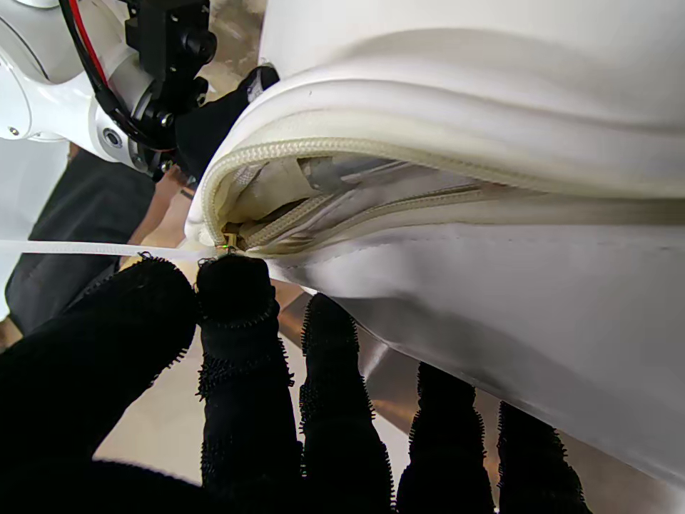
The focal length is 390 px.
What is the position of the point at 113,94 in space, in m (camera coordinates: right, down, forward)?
(-0.127, -0.090, 0.225)

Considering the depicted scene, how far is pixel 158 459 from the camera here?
0.684 m

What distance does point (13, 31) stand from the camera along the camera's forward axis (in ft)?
0.713

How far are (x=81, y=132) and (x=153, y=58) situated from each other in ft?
0.223

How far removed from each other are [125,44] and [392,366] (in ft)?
1.608

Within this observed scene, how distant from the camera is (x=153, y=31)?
0.681 feet

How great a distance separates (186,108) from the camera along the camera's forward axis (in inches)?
9.67

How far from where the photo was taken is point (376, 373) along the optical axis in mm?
581

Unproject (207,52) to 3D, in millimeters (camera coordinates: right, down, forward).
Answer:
(-75, -113, 224)

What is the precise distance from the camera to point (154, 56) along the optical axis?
21.6cm

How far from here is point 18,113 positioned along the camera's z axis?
0.238m

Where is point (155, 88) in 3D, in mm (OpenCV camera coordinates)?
(-106, -96, 229)

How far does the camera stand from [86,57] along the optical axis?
8.41 inches

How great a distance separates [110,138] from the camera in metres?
0.240

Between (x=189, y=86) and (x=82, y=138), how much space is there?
0.074 meters
